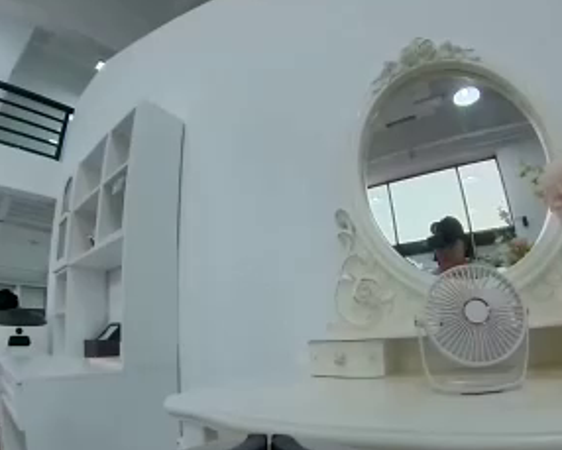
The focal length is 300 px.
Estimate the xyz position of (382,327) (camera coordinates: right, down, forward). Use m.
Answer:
(0.235, 0.228, 0.634)

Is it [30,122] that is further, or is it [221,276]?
[30,122]

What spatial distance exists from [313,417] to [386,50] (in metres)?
0.986

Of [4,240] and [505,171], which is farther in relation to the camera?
[4,240]

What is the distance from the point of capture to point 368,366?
0.526m

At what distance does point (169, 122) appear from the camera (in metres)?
1.321

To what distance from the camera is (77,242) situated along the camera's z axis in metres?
1.409

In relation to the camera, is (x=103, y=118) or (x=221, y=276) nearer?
(x=221, y=276)

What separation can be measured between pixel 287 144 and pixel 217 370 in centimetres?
79.5

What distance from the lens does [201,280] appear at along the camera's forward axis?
41.67 inches

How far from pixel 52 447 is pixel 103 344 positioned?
676 mm

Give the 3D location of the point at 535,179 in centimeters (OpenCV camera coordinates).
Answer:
(57.6, -12.7, 57.5)

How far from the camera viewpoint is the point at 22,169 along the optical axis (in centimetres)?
251.7

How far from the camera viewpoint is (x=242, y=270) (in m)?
0.954

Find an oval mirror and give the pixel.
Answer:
(452, 158)

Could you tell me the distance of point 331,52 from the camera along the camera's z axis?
97.7 cm

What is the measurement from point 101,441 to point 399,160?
123.6 cm

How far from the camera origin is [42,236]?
3723 mm
